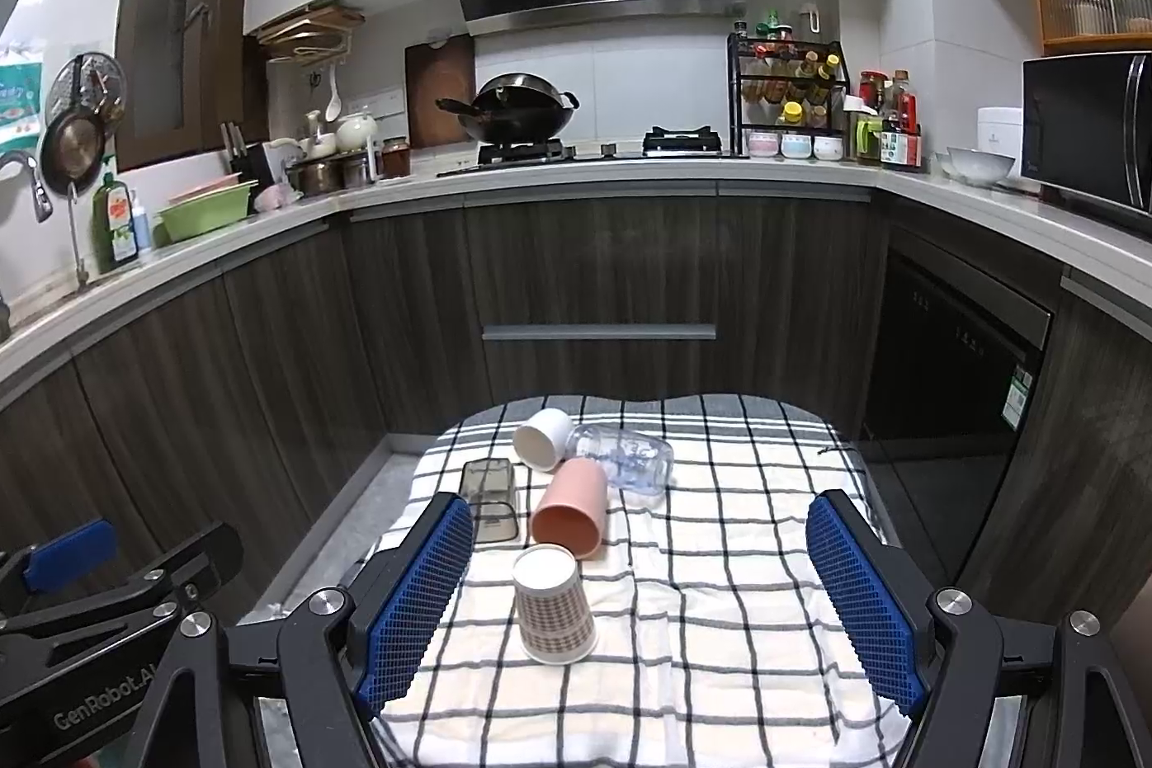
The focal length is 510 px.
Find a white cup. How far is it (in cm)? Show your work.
Pixel: (541, 437)
Edge pixels: (532, 467), (552, 407)
Apparent size = √((552 - 532)² + (467 - 407)²) = 63 px
True size ≈ 8.4 cm
Distance from the camera = focal length · true size / apparent size = 510 · 8.4 / 63 = 68.0 cm
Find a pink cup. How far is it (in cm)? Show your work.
Pixel: (569, 515)
Edge pixels: (541, 498), (605, 514)
Apparent size = √((605 - 541)² + (514 - 498)²) = 66 px
True size ≈ 6.7 cm
Distance from the camera = focal length · true size / apparent size = 510 · 6.7 / 66 = 51.8 cm
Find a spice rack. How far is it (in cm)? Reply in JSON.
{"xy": [743, 68], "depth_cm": 128.2}
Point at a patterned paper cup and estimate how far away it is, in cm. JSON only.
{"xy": [555, 619], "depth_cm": 36.9}
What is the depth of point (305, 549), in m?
1.024
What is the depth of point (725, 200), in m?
1.090
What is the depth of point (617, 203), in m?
1.113
